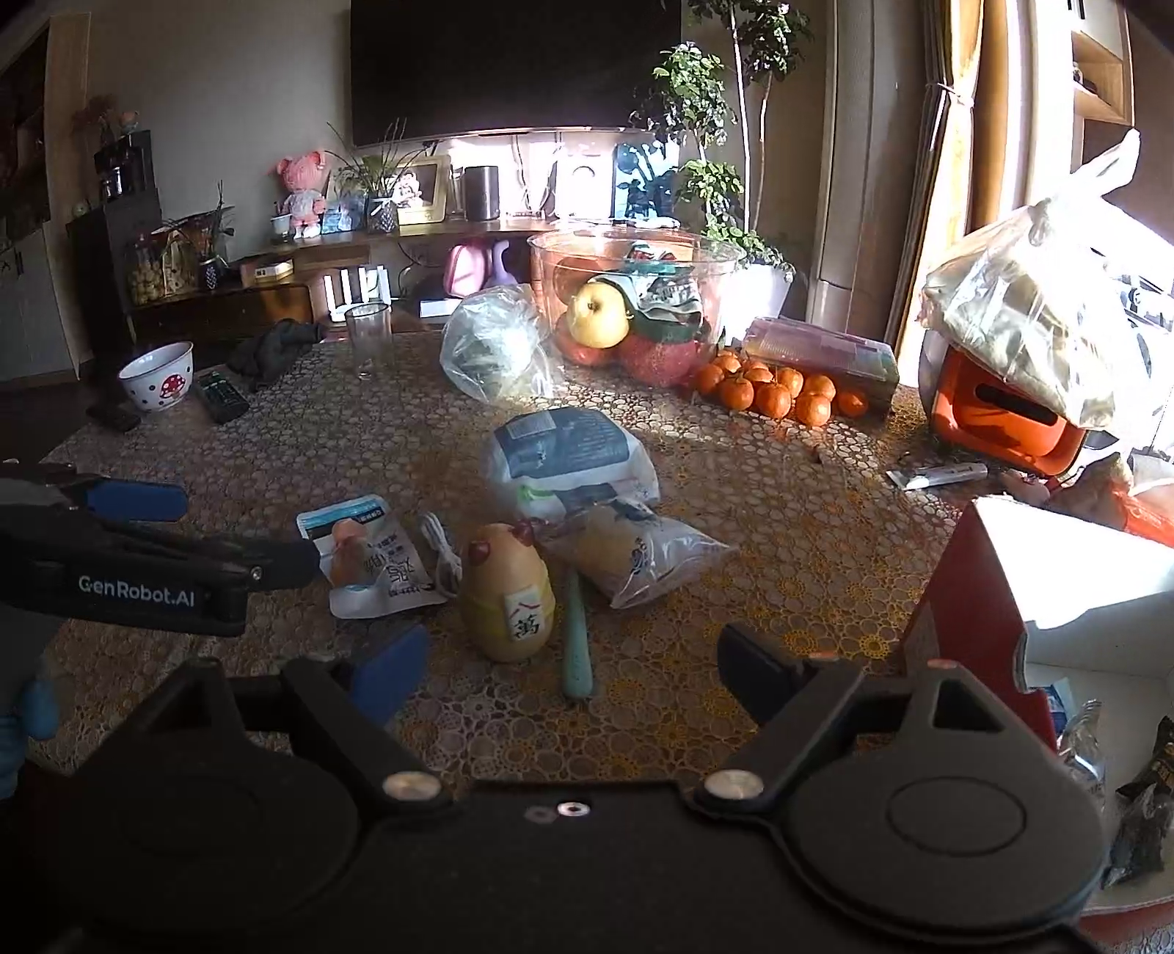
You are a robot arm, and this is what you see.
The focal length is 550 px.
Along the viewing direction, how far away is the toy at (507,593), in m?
approximately 0.252 metres
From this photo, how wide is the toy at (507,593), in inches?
approximately 1.8 inches
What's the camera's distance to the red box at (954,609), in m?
approximately 0.220 metres
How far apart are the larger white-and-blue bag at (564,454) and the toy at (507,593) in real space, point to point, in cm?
approximately 15.9 centimetres
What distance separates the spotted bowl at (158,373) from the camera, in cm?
approximately 52.8 centimetres
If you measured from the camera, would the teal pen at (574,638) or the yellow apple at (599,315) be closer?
the teal pen
